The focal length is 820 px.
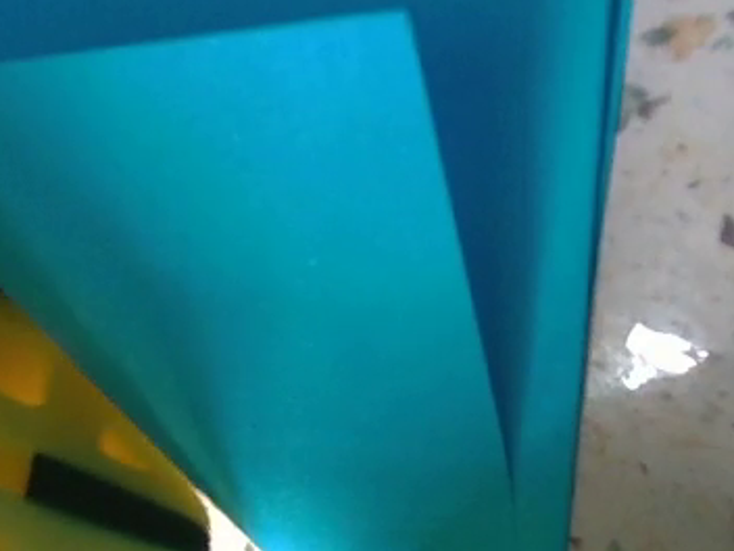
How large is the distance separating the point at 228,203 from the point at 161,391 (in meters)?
0.024

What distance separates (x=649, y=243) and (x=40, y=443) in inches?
2.26

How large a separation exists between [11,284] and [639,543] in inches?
2.27

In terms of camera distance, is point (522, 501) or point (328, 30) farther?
point (522, 501)

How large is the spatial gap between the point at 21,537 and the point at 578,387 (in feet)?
0.155

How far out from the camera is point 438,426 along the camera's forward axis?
0.064 metres

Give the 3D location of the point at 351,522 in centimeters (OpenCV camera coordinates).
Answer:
(-0.2, 2.3, 7.6)

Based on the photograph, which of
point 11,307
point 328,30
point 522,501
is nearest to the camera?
point 328,30

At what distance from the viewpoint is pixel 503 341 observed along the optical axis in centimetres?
6.0

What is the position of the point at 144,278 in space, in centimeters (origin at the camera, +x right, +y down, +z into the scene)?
(-1.7, 0.0, 6.3)

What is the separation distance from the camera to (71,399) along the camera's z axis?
0.276 ft

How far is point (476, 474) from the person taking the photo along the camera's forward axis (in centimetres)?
6.6

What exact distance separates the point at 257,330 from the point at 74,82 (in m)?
0.021

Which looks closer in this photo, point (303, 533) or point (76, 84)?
point (76, 84)

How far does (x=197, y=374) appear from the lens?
0.069 m

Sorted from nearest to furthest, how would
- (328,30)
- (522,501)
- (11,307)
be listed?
(328,30) → (522,501) → (11,307)

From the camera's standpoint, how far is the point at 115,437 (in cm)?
8.5

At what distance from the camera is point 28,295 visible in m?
0.073

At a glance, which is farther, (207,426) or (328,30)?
(207,426)

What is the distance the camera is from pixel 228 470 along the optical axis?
0.254 ft

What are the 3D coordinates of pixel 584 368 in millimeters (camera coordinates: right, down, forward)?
(16, 7, 61)

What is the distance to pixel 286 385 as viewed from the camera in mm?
66
